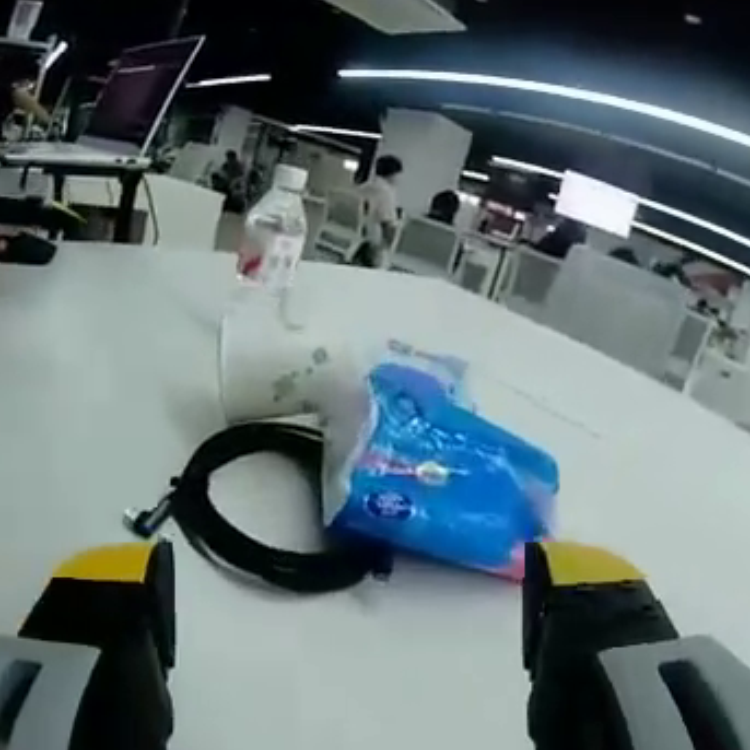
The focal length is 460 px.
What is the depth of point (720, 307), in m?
4.025
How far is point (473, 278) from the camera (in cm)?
373.6
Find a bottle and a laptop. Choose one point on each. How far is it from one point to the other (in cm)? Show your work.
Bottle: at (276, 224), depth ≈ 42.5 cm
Laptop: at (138, 90), depth ≈ 74.3 cm
Offset in the image plane ≈ 50.1 cm
Depth offset = 74.3 - 42.5 = 31.8 cm
Straight-line distance = √(offset in the image plane² + depth offset²) = √(50.1² + 31.8²) = 59.3 cm
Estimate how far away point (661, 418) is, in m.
0.617
